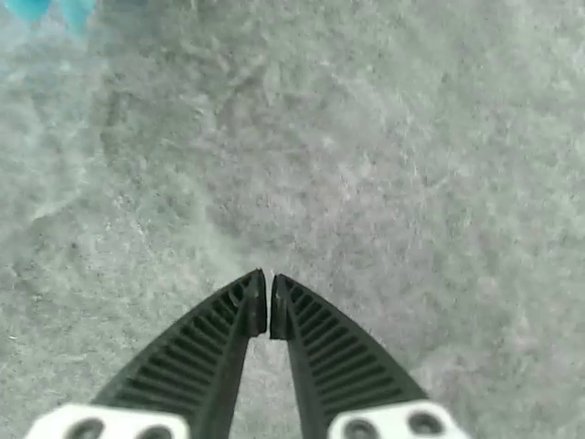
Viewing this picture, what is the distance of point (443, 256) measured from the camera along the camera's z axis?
0.209 m

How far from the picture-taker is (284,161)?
196 mm

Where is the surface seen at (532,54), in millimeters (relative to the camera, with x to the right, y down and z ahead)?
(120, -86, 213)

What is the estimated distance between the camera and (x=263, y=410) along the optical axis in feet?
0.654

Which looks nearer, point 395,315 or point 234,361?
point 234,361

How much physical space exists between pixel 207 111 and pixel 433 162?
113mm

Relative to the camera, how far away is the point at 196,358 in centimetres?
9.4

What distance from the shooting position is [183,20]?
18.8 cm

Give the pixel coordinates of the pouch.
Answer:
(40, 10)

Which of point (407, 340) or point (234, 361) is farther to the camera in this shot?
point (407, 340)

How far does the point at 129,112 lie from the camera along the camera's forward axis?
0.186 m

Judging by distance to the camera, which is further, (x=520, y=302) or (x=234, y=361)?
(x=520, y=302)

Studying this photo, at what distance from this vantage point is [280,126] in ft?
0.641

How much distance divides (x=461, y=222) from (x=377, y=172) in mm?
51

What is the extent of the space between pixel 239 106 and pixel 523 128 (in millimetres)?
145

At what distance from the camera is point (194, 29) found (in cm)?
18.8

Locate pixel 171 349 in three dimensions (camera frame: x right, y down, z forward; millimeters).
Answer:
(-29, 30, 95)

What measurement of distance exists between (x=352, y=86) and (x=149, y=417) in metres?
0.169
